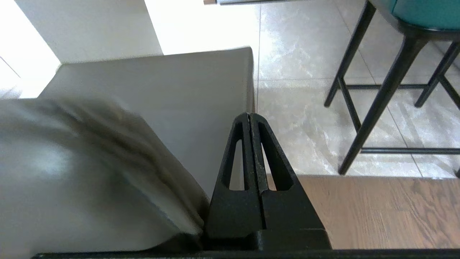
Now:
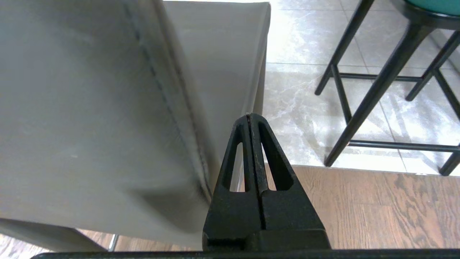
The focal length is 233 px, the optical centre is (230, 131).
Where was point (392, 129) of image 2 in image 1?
[404, 135]
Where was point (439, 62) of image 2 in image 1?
[443, 69]
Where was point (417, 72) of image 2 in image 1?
[424, 79]
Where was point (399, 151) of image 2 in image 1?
[412, 156]
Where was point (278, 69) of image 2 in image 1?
[288, 85]
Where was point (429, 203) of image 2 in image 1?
[449, 206]
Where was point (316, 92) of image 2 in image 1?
[325, 105]
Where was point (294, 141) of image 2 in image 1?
[307, 152]
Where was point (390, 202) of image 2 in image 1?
[408, 207]
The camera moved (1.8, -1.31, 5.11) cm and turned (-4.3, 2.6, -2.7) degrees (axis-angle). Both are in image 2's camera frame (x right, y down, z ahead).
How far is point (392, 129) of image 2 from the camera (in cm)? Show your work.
Match in image 1: (404, 135)
Lens distortion: small
Corrected for the turn = (404, 135) rotated by (4.3, -2.6, 2.7) degrees = (388, 125)
Shift in x = 388 - 392 = -4 px, too small to triangulate
Depth ≈ 94.2 cm
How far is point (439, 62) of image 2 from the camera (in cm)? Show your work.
Match in image 1: (443, 69)
Lens distortion: small
Corrected for the turn = (443, 69) rotated by (4.3, -2.6, 2.7) degrees = (431, 63)
Shift in x = 431 - 439 = -8 px, too small to triangulate
Depth ≈ 84.1 cm
